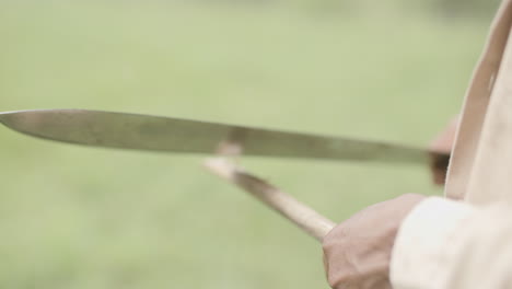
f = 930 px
* **Euclidean distance the spot at pixel x=159, y=126 to the wooden stick at x=272, y=197:** 17.9 centimetres.
* **the spot at pixel x=474, y=104 range from camera:** 89.8 centimetres.
* **the spot at pixel x=497, y=122 z distance from camera:** 84.1 centimetres.
* **lens-to-wooden stick distance:** 107.3 centimetres.
* **the spot at pixel x=159, y=126 distance from viewpoint:** 96.7 centimetres.
